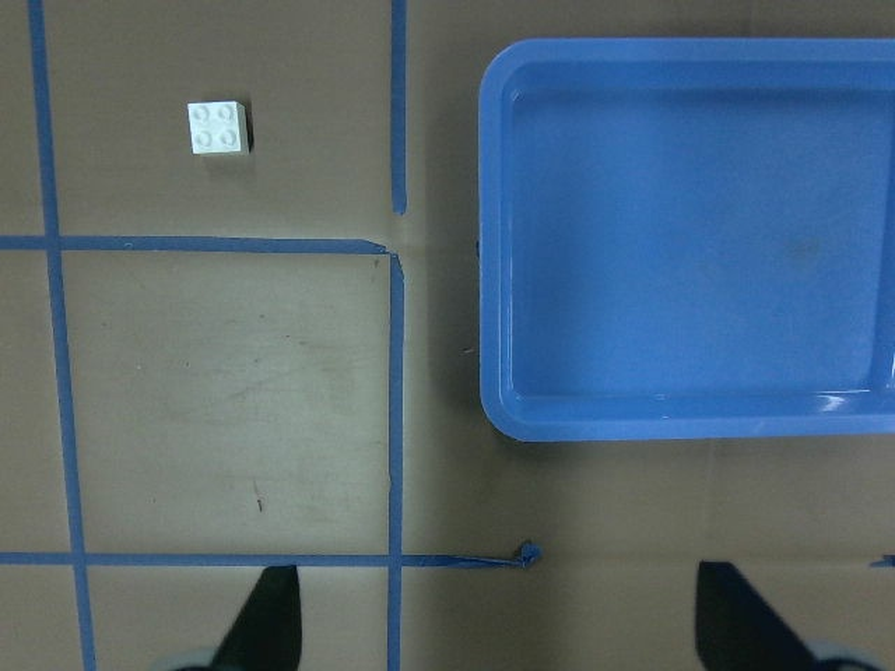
Suppose a fan blew on the tray near (688, 273) from the side that faces the centre of the picture. Which way would it get pushed, left or right? right
Which half of the photo could you skip when looking for the block near (218, 132), right or left? right
